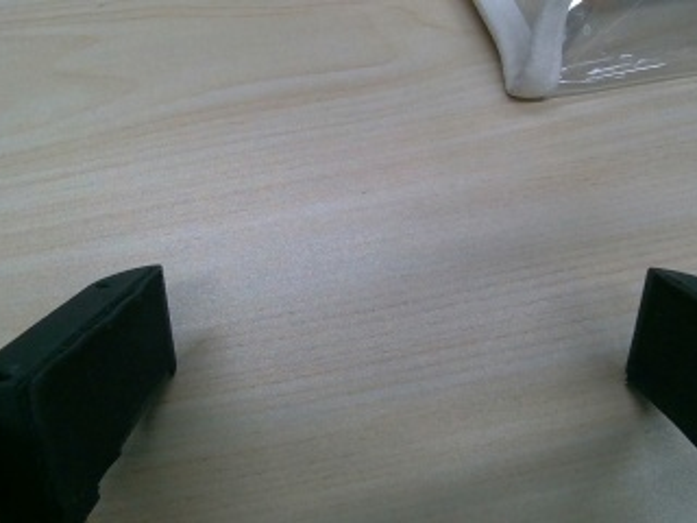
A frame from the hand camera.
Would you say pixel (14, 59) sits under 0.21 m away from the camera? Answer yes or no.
Yes
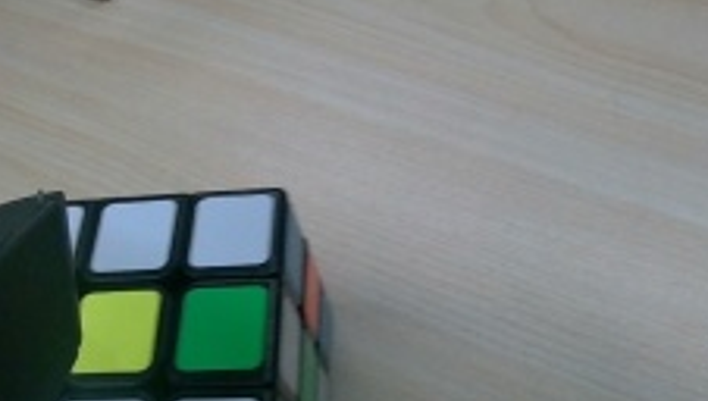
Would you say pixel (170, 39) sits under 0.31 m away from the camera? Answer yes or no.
Yes
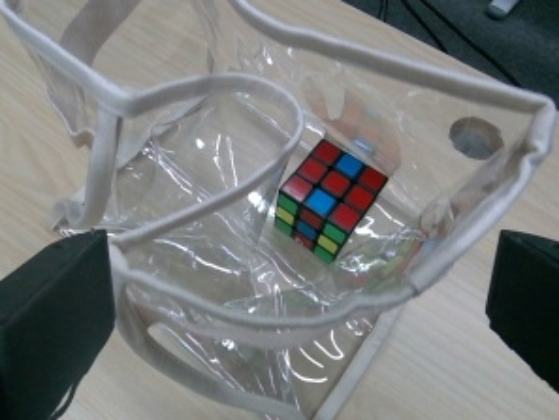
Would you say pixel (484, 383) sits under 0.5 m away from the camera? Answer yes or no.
Yes
